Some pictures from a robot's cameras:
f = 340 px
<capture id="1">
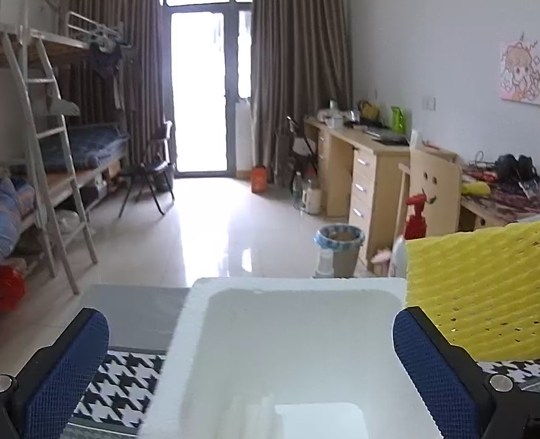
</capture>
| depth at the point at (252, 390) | 0.28 m |
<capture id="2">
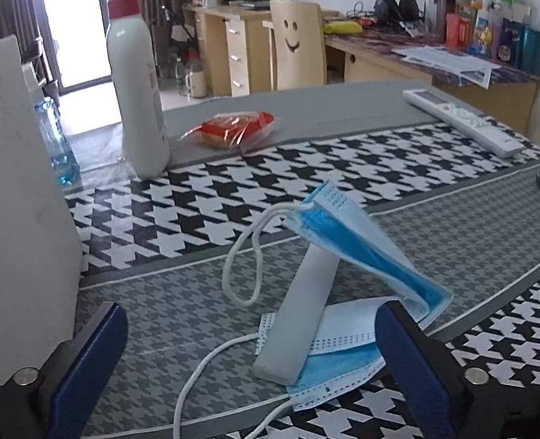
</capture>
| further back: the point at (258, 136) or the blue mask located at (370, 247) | the point at (258, 136) |
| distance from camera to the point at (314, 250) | 0.21 m |
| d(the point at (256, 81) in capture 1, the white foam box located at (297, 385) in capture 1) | 3.43 m |
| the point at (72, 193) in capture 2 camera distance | 0.28 m |
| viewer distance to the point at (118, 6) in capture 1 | 2.85 m |
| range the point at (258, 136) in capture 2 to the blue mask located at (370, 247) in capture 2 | 0.21 m |
